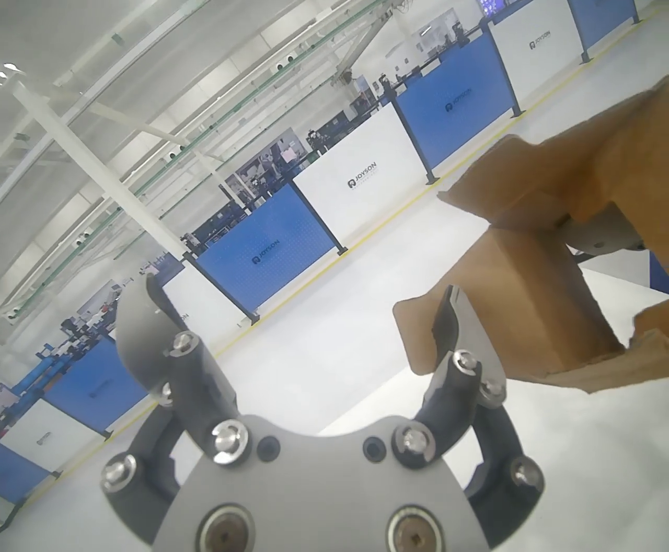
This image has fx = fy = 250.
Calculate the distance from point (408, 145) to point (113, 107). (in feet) Approx. 14.4 ft
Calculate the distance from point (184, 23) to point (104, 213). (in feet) Approx. 10.5 ft
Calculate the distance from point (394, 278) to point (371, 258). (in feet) Approx. 1.9 ft
